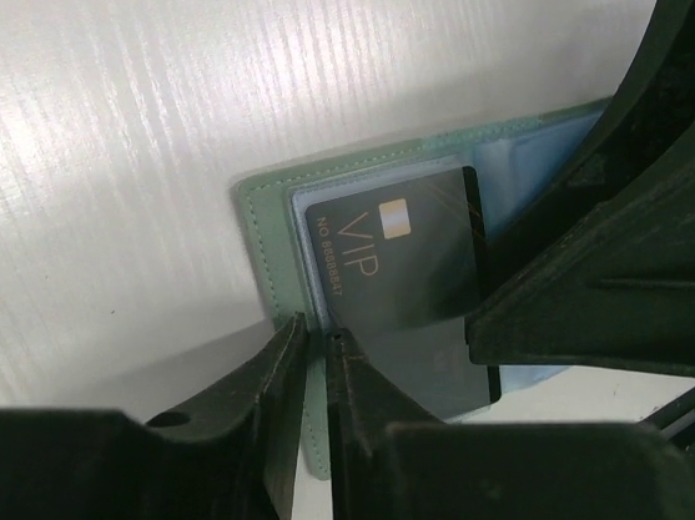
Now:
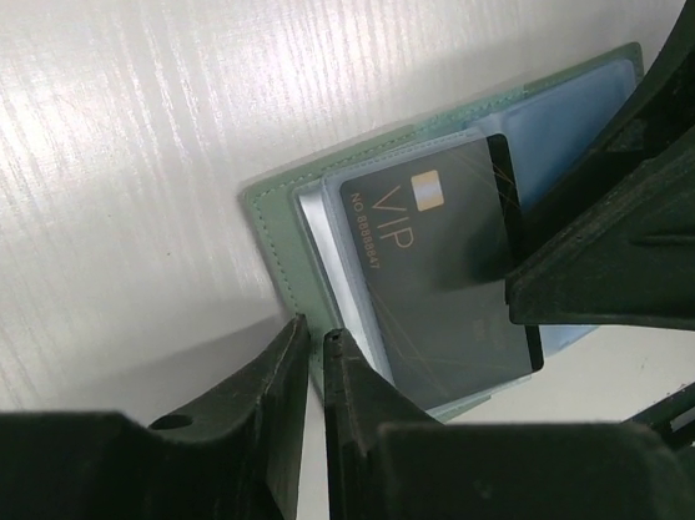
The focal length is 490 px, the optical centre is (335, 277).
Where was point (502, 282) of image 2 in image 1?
[461, 320]
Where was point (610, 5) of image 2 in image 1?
[567, 35]
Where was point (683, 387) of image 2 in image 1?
[657, 408]
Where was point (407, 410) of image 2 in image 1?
on the gripper
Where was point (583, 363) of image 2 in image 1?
[554, 394]
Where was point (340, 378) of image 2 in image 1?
on the gripper
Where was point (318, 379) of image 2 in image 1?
hidden
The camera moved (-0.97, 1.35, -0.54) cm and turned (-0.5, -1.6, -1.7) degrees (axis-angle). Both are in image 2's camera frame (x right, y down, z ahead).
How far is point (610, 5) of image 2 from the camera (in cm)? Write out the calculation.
In image 1: (567, 35)
Lens distortion: small
Without the rotation = (567, 35) rotated by (0.5, 1.6, 1.7) degrees = (592, 34)
Shift in y = 34 − 5 = 29 px
Pixels from centre = 34 − 277 = -243 px
Depth = (focal length × move down − pixels from centre × move ahead) ÷ shift = (490 × 1.35 − (-243) × (-0.54)) ÷ 29 = (661.5 − 131.22) ÷ 29 = 530.28 ÷ 29 = 18.3 cm
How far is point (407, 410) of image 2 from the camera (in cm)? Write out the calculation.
In image 1: it moves with the camera, so can't triangulate
Estimated depth ≈ 8.3 cm
